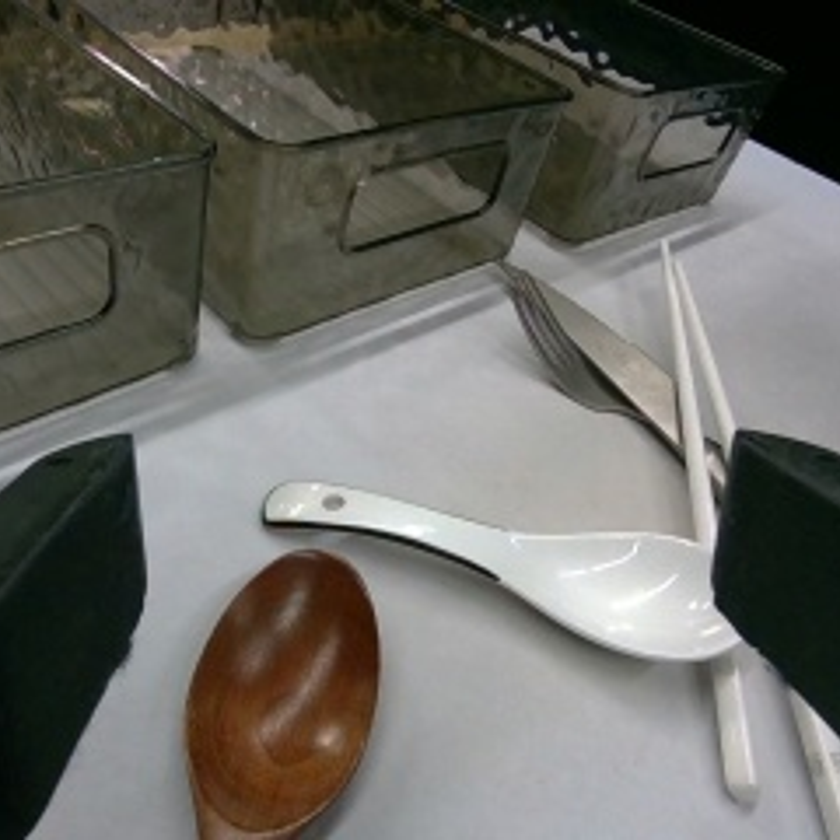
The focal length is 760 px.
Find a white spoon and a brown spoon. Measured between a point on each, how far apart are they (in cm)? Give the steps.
White spoon: pixel (614, 586), depth ≈ 21.0 cm
Brown spoon: pixel (281, 705), depth ≈ 16.4 cm
Difference across the image ≈ 8.8 cm
Depth difference = 21.0 - 16.4 = 4.6 cm
Straight-line distance = √(difference across the image² + depth difference²) = √(8.8² + 4.6²) = 9.9 cm
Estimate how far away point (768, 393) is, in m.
0.32
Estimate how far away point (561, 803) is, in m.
0.17
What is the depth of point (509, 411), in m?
0.27
